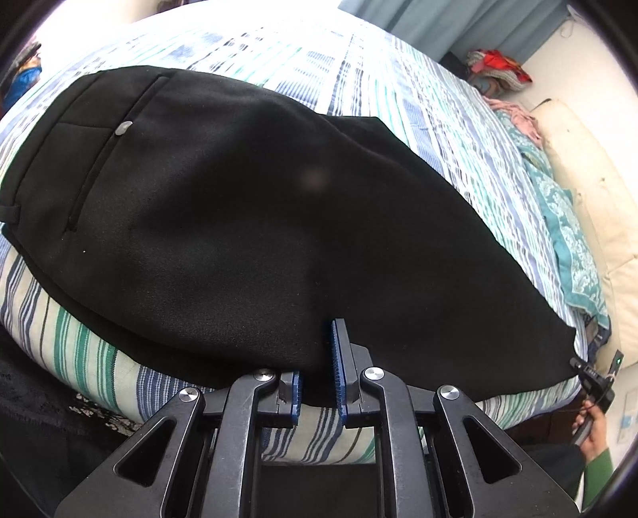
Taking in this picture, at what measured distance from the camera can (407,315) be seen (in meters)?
0.160

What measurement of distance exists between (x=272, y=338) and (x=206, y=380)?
0.141ft

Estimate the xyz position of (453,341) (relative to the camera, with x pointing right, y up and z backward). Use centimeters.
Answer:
(11.0, -6.2, -17.0)

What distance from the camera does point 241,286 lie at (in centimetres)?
10.3

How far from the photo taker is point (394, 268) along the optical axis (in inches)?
6.59

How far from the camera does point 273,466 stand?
0.389 ft

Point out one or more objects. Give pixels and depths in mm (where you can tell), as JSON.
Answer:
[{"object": "bed", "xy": [398, 80], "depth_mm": 468}, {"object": "black pants", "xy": [247, 207]}]

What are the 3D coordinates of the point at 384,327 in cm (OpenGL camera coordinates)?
(4.3, -4.0, -14.9)

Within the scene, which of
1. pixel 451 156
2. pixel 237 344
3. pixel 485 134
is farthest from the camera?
pixel 485 134

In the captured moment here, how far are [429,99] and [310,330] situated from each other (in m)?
0.691

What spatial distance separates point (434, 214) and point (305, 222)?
0.134 meters

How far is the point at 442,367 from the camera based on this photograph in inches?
6.14

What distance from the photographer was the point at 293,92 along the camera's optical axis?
0.820 ft

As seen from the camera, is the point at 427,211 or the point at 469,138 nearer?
the point at 427,211

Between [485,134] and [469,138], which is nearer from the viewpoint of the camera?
[469,138]

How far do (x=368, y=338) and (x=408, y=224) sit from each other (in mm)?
99

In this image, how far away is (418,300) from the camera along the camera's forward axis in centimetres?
16.7

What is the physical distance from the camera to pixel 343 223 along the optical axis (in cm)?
15.9
